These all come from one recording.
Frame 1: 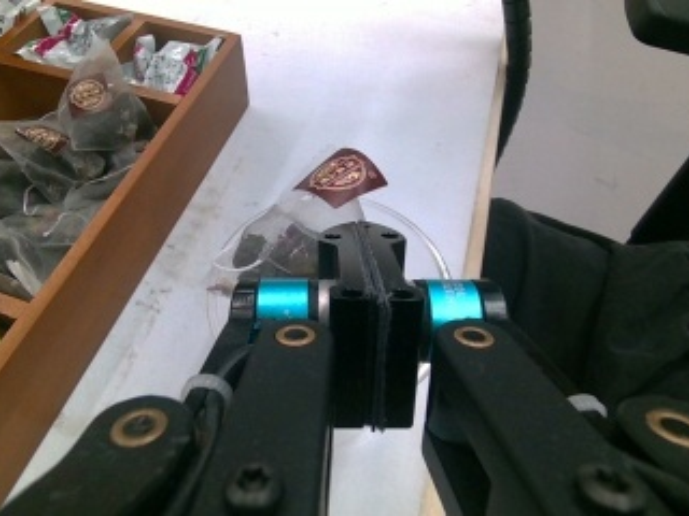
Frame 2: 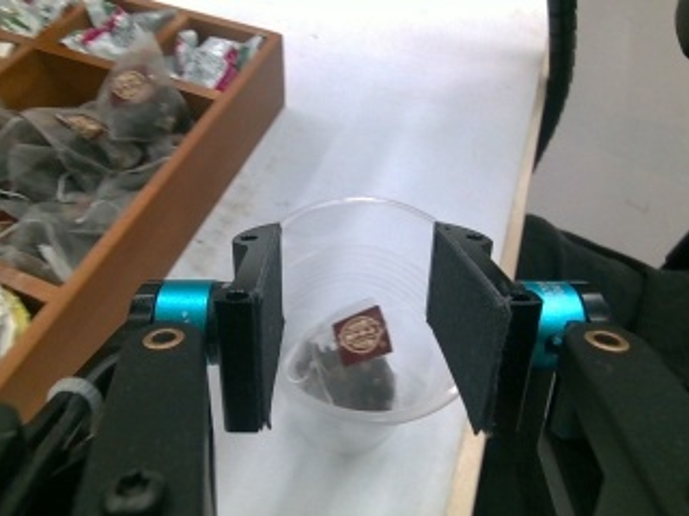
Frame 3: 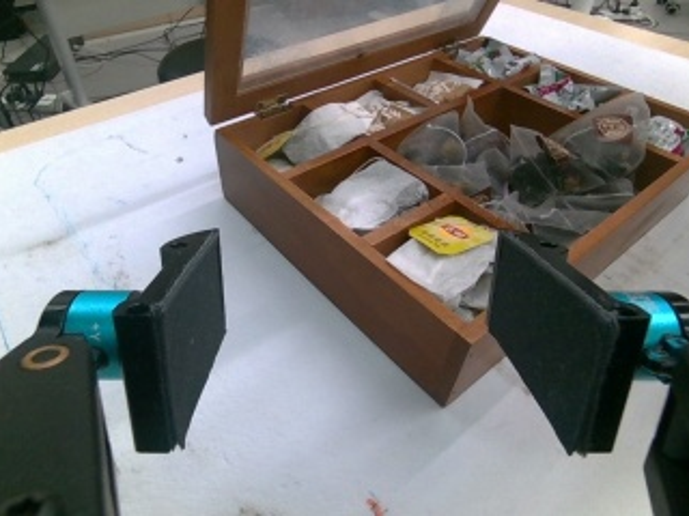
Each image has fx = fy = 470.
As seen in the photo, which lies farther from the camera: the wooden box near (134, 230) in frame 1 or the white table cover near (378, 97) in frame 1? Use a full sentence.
Measured from the camera, the farther of the wooden box near (134, 230) in frame 1 and the white table cover near (378, 97) in frame 1 is the white table cover.

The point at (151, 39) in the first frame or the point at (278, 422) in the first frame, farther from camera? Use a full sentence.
Ranking the point at (151, 39) in the first frame and the point at (278, 422) in the first frame by depth, the farther comes out as the point at (151, 39) in the first frame.

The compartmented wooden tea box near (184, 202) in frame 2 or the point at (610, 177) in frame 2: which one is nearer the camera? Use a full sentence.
Looking at the compartmented wooden tea box near (184, 202) in frame 2 and the point at (610, 177) in frame 2, what sits nearer the lens is the compartmented wooden tea box near (184, 202) in frame 2.

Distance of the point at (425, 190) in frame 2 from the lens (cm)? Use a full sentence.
The distance between the camera and the point at (425, 190) in frame 2 comes out to 28.1 centimeters.

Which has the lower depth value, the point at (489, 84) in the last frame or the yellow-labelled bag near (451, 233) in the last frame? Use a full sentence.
Between the yellow-labelled bag near (451, 233) in the last frame and the point at (489, 84) in the last frame, the nearer to the camera turns out to be the yellow-labelled bag near (451, 233) in the last frame.

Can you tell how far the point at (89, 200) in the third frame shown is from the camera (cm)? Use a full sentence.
Seen from the camera, the point at (89, 200) in the third frame shown lies at a depth of 30.4 centimeters.

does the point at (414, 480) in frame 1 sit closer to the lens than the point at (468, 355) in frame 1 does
Nope

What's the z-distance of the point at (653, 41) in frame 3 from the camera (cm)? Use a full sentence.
The estimated depth of the point at (653, 41) in frame 3 from the camera is 55.8 centimeters.

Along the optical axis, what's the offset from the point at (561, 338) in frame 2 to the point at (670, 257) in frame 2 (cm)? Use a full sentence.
Depth-wise, the point at (670, 257) in frame 2 exceeds the point at (561, 338) in frame 2 by 41.4 centimeters.

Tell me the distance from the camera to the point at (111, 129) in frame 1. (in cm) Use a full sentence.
The point at (111, 129) in frame 1 sits 22.1 centimeters from the camera.

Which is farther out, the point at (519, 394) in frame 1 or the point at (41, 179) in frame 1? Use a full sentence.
Of the pair the point at (519, 394) in frame 1 and the point at (41, 179) in frame 1, the one farther out is the point at (41, 179) in frame 1.

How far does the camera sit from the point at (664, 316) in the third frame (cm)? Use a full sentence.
Looking through the camera, the point at (664, 316) in the third frame is about 8.1 centimeters away.

